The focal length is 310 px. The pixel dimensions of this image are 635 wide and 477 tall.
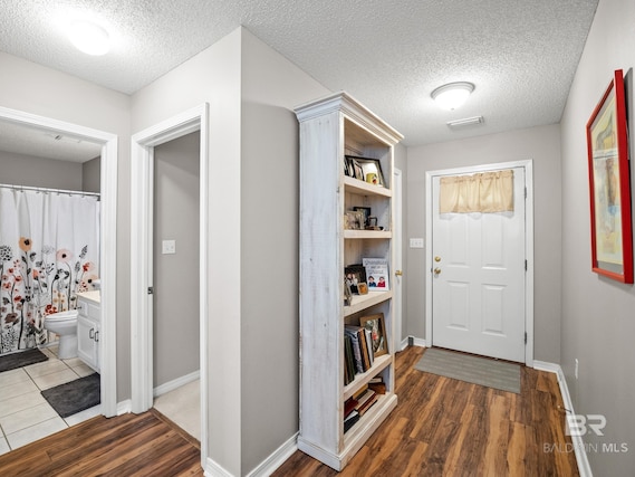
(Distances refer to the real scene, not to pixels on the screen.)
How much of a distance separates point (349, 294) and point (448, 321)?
2206mm

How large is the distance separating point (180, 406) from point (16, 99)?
236cm

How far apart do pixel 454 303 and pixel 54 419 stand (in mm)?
3821

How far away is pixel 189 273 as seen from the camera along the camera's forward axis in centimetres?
272

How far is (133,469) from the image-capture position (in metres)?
1.72

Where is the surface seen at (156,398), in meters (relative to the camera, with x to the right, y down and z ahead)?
(-1.33, 1.32, 2.50)

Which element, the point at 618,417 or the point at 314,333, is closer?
the point at 618,417

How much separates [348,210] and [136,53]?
171cm

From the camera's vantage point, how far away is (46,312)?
373 cm

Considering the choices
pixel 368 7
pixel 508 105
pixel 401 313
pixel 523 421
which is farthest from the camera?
pixel 401 313

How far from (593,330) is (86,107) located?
3.39m

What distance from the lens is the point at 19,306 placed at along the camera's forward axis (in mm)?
3548

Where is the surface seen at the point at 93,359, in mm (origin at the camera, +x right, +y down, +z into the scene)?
(-2202, 1181, 2939)

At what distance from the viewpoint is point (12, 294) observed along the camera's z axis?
3.51 metres

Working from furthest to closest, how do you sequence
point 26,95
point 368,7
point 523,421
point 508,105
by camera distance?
1. point 508,105
2. point 523,421
3. point 26,95
4. point 368,7

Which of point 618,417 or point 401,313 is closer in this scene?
point 618,417

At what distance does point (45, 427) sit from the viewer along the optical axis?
207 cm

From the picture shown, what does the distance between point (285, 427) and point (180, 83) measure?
7.40 feet

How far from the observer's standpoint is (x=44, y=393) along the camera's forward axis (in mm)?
2529

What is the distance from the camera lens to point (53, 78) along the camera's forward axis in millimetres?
1952

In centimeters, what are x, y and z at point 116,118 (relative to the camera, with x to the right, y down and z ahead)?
(-151, -89, 226)

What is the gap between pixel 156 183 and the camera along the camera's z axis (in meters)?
2.42

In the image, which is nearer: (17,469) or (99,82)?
(17,469)
